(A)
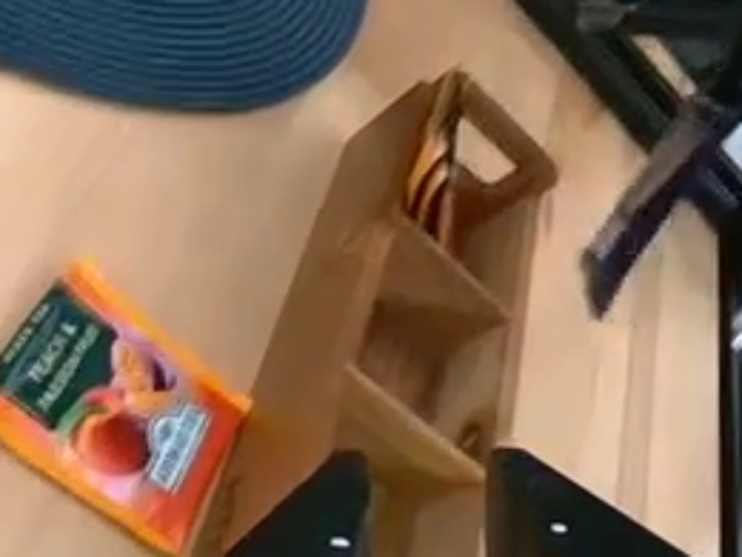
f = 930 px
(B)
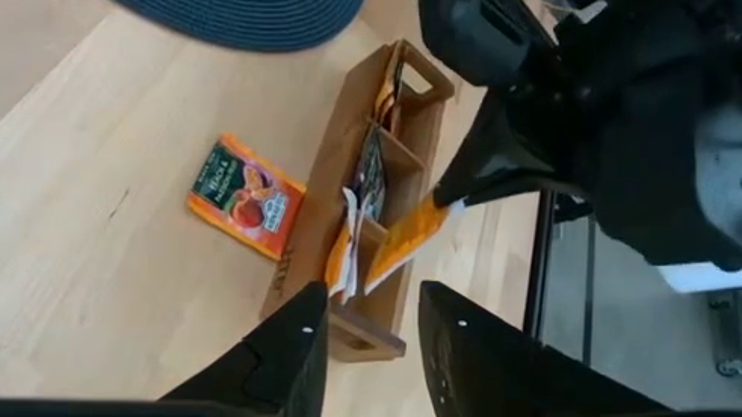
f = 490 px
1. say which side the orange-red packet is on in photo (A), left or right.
left
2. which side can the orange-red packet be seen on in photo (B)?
left
